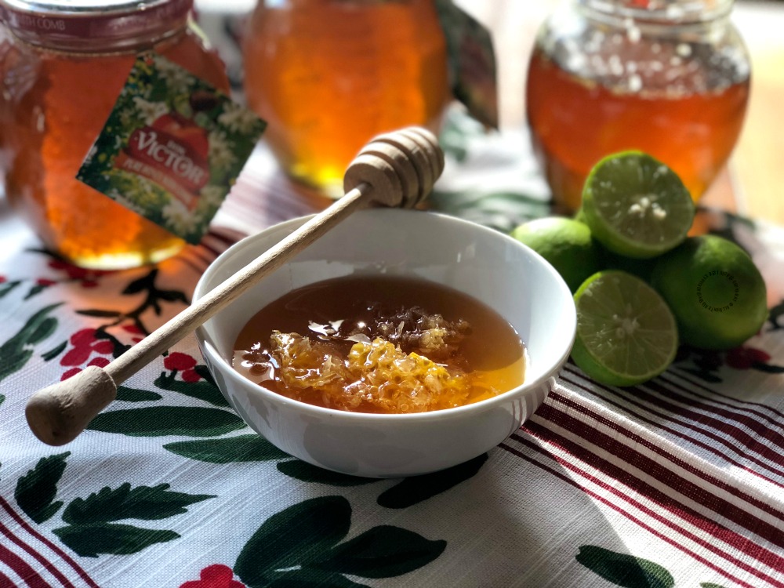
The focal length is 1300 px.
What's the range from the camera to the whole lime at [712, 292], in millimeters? 501 mm
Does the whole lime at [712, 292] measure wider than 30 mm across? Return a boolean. True
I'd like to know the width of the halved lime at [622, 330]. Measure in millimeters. 45 mm
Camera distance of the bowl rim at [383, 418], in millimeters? 390 mm
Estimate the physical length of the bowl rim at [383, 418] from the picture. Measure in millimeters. 117 mm
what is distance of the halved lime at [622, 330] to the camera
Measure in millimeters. 491 mm
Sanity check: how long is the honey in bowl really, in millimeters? 102 mm
